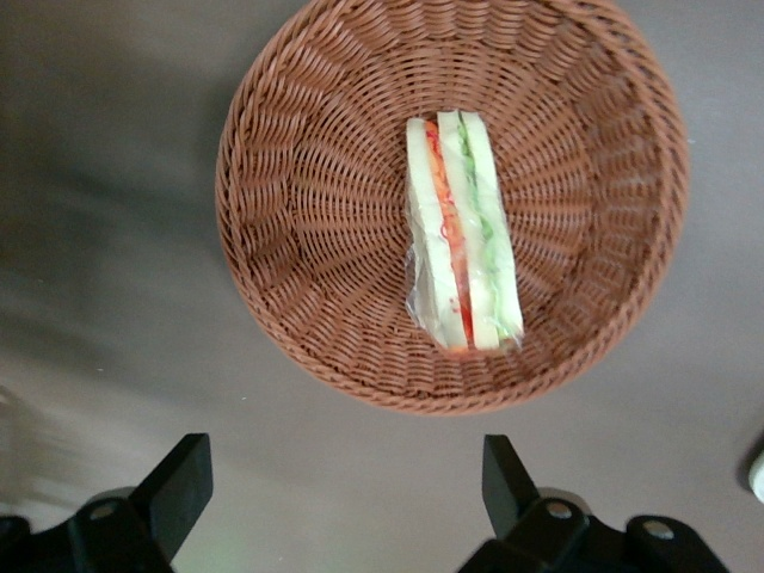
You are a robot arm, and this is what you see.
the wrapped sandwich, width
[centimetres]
Just about 5.5 cm.
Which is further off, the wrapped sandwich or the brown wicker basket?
The more distant is the brown wicker basket.
